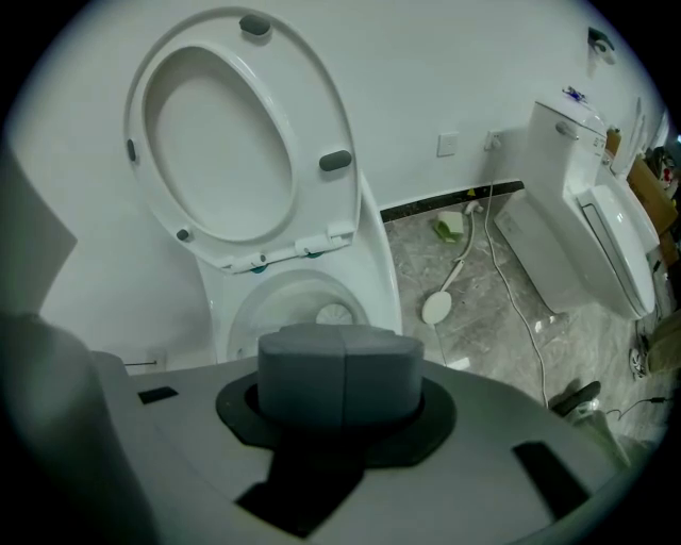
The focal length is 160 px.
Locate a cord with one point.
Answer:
(512, 274)

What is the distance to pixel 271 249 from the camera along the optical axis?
303 mm

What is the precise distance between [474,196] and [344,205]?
90.9 cm

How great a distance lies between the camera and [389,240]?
0.748 meters

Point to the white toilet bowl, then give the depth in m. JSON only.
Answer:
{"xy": [385, 288], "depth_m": 0.248}

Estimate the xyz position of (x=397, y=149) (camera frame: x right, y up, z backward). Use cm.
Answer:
(20.3, 43.4, -47.5)

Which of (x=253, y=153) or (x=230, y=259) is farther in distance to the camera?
(x=230, y=259)

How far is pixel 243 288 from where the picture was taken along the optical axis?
339 millimetres

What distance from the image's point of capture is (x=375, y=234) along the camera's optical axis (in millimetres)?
248

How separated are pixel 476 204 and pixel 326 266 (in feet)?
2.979

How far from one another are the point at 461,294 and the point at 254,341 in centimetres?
74.7

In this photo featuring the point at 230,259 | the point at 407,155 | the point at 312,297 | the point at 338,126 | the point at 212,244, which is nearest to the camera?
the point at 338,126

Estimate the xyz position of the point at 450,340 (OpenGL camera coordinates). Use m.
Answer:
(0.417, -0.263, -0.509)

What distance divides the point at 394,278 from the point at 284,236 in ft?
0.660

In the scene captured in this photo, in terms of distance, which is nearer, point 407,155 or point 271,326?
point 271,326

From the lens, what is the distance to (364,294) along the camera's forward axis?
0.850ft

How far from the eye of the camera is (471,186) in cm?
62.9

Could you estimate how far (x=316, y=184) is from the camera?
197mm

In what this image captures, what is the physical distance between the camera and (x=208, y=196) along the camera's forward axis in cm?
21.5
